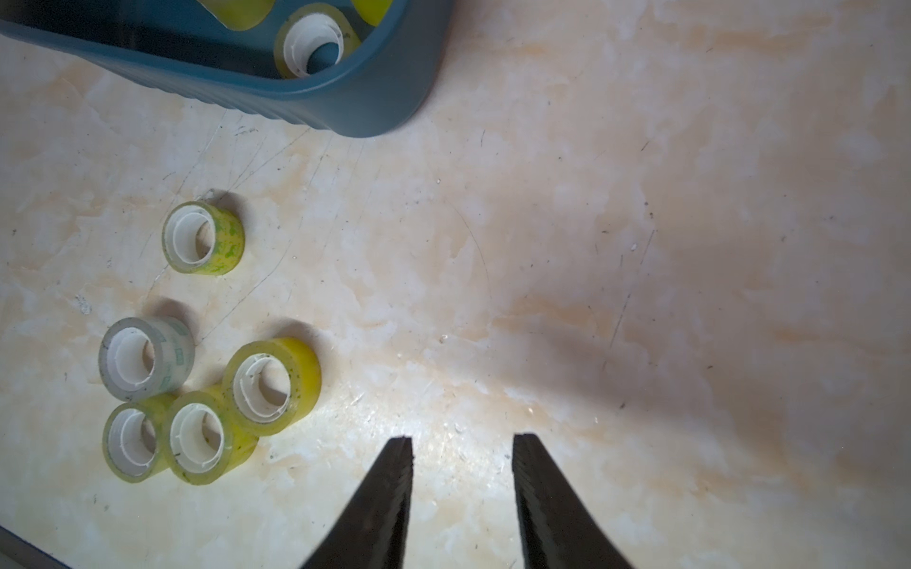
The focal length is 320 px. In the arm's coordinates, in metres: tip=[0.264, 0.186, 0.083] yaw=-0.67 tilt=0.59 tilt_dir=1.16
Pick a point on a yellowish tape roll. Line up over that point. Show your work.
Yellowish tape roll: at (267, 408)
Where the gripper would land: (482, 400)
Gap right in the picture ≈ -0.122 m
Gap up in the picture ≈ -0.009 m
Picture right, in the arm's axes = (cos(yaw), sin(yaw)) = (cos(-0.67), sin(-0.67)) = (0.784, -0.621)
Picture up, in the arm's axes = (-sin(yaw), cos(yaw)) = (0.621, 0.784)
Move = gap right × picture right + gap up × picture up = -0.122 × (0.784, -0.621) + (-0.009) × (0.621, 0.784) = (-0.101, 0.069) m
Goal = tip + move = (0.264, 0.186) + (-0.101, 0.069) = (0.163, 0.255) m
Distance to move = √((-0.101)² + 0.069²) = 0.122 m
Lined up to begin with (within 0.02 m)? 0.122 ≥ 0.02, so no
